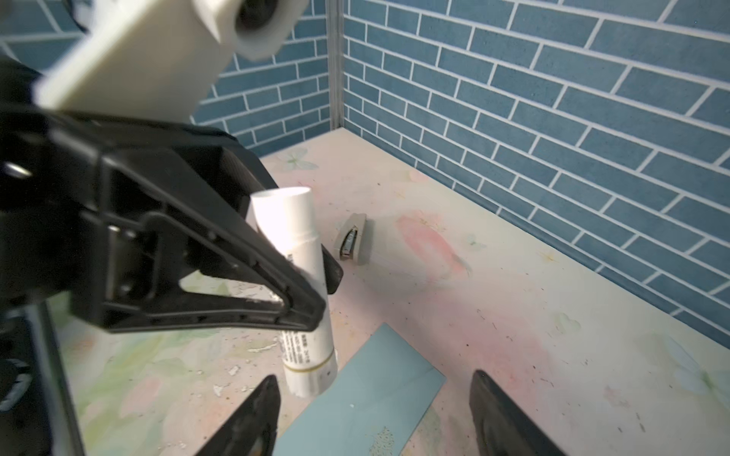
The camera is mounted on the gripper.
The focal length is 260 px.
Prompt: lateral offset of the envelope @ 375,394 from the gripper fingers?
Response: right 8 millimeters

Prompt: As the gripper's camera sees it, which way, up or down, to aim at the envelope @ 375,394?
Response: down

